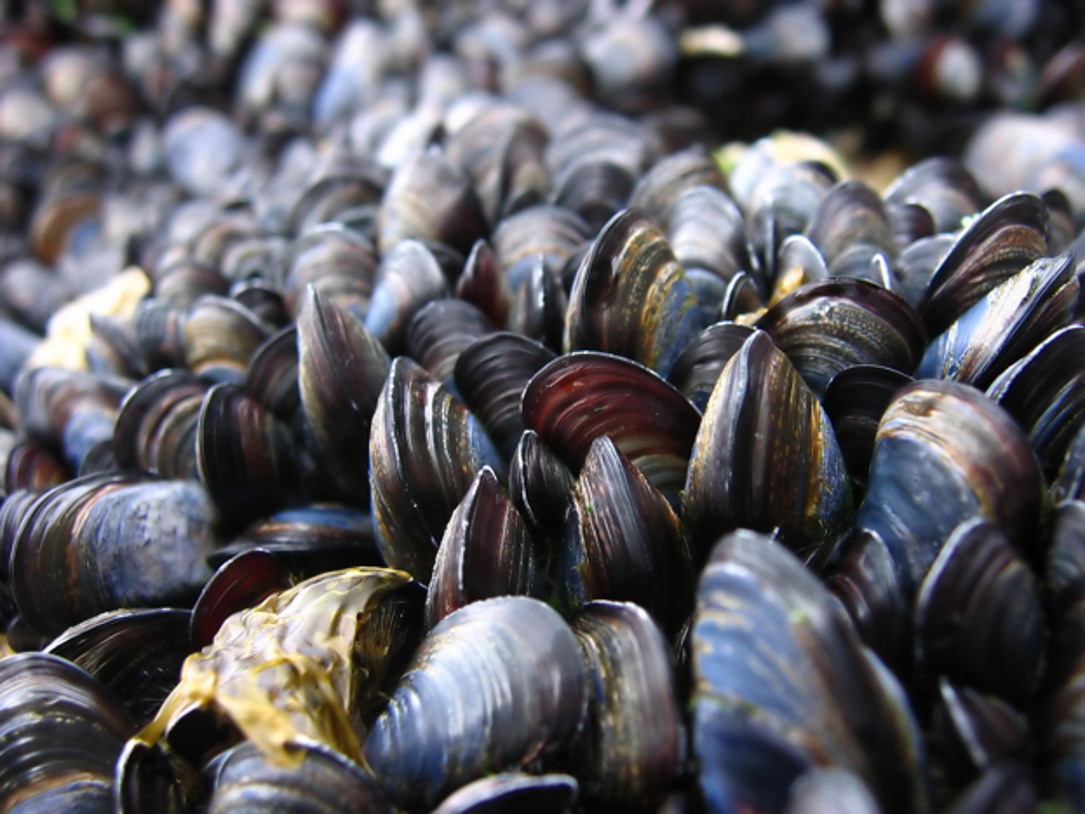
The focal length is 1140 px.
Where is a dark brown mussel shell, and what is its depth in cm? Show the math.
Location: (765, 457)
Endpoints: (749, 337), (793, 549)
Size in pixels = √((793 − 749)² + (549 − 337)²) = 217 px
Real size ≈ 3.2 cm
Depth = focal length × real size / size in pixels = 1140 × 3.2 / 217 = 16.8 cm
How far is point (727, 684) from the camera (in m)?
0.142
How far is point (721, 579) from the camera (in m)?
0.143
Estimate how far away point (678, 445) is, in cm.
18.7
